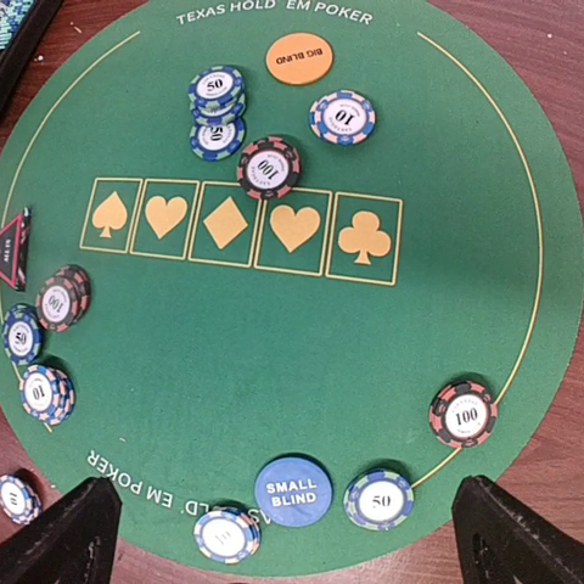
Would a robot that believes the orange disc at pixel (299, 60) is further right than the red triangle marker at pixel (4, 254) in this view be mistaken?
No

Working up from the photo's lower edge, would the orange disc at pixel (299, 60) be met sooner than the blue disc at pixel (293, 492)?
No

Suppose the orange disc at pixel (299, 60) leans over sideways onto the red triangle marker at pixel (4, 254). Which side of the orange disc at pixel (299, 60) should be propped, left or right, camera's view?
Left

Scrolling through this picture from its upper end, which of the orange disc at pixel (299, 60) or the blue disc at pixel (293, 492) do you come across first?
The orange disc

